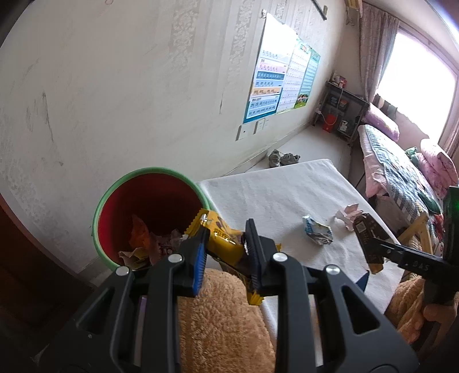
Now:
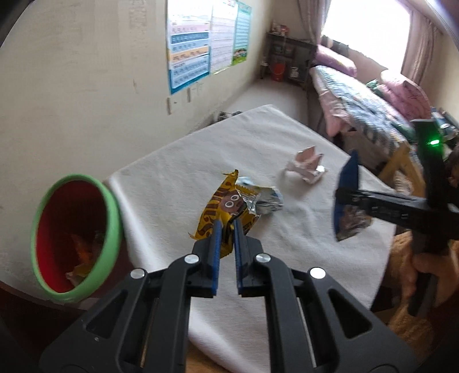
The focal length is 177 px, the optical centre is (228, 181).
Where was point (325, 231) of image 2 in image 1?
[353, 266]
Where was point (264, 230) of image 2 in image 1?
[316, 256]
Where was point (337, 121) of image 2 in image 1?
[376, 185]
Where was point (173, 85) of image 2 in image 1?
[247, 116]
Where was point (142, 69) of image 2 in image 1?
[229, 94]
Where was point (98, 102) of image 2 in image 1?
[189, 109]
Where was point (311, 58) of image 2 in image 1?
[362, 115]
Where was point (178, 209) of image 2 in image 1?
[259, 226]
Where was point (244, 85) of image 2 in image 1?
[297, 128]
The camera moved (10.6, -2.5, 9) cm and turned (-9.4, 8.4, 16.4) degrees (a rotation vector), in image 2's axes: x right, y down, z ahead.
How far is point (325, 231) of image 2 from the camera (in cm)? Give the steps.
Match in image 1: (353, 266)
Lens distortion: too large to triangulate
Estimated depth: about 26.0 cm
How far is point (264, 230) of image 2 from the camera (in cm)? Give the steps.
Match in image 1: (316, 256)
Lens distortion: too large to triangulate
Estimated depth: about 25.9 cm
